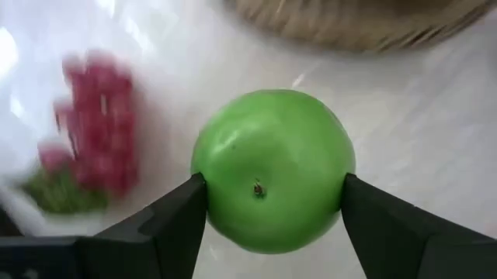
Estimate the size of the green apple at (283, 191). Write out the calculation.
True size ≈ 6.6 cm
Opposite edges: (248, 93), (303, 246)
Size in the image = √((303 - 248)² + (246 - 93)²) = 163 px
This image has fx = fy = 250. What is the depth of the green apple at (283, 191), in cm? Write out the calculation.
Distance from the camera = focal length × true size / size in the image = 250 × 6.6 / 163 = 10.1 cm
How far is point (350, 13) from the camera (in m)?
0.236
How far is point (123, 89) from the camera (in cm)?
20.3
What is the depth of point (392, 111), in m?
0.228
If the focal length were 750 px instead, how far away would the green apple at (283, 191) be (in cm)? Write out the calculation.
Distance from the camera = focal length × true size / size in the image = 750 × 6.6 / 163 = 30.4 cm
